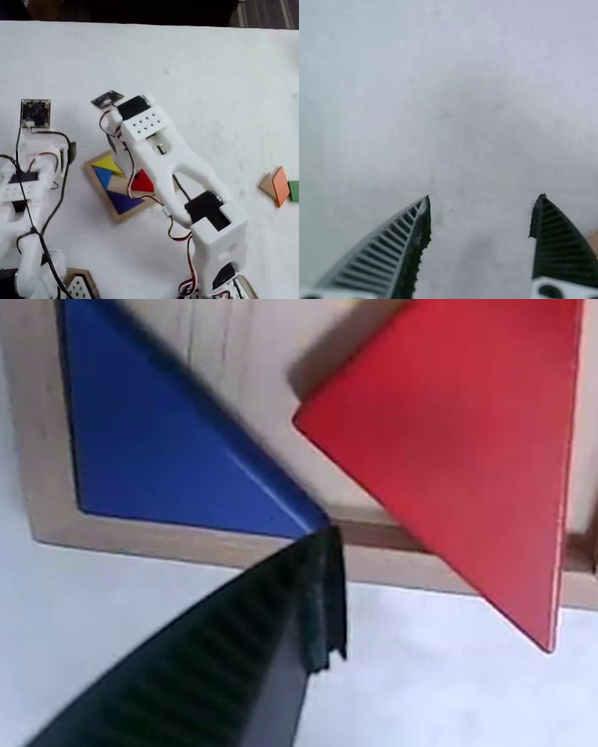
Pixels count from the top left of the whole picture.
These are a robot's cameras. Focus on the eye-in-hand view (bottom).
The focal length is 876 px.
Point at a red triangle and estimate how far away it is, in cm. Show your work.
Position in the image: (470, 410)
Endpoints: (327, 375), (578, 395)
Span in the image = sqrt((578 - 327)^2 + (395 - 375)^2) = 252 px
Actual span: about 4.4 cm
Depth = focal length * actual span / span in the image = 876 * 4.4 / 252 = 15.3 cm
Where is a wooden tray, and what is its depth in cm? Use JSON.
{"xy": [30, 342], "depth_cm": 15.6}
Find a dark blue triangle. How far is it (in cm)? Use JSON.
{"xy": [154, 440], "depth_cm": 16.7}
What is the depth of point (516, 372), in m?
0.150
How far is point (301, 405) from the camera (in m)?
0.163
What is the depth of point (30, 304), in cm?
15.2
